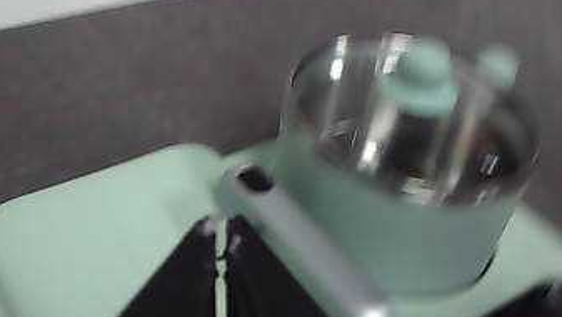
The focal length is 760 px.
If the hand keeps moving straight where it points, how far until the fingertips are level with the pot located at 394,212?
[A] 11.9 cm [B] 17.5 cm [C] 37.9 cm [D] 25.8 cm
D
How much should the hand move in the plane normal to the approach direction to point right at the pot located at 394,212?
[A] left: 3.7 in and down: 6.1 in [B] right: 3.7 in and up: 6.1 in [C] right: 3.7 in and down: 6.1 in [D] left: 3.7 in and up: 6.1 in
C
